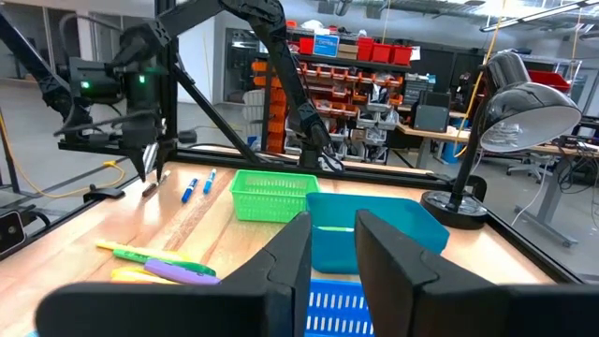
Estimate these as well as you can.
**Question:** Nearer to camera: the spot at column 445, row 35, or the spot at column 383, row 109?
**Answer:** The spot at column 383, row 109

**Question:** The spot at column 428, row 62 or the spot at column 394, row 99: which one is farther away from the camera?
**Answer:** The spot at column 428, row 62

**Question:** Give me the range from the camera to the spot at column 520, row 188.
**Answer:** 3.3 m

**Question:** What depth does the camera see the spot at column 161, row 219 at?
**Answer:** 0.5 m

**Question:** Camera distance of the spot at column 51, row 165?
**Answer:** 2.6 m

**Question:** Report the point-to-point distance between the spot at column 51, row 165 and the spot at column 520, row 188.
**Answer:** 4.6 m

